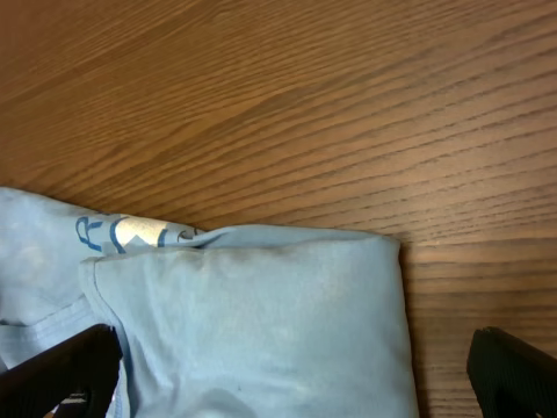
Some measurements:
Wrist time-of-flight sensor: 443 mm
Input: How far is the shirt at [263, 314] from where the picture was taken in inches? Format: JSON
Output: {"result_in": 9.3}
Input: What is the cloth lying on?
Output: The cloth is on a brown wood-grain surface.
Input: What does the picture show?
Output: A piece of fabric with some printed lettering lies partly folded on a wood-grain surface, with dark gripper fingers at the lower edges.
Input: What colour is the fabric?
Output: The fabric is light blue.
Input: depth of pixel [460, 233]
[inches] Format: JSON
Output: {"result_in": 8.5}
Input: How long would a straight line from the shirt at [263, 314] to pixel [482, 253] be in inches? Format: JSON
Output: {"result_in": 5.3}
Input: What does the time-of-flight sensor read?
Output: 443 mm
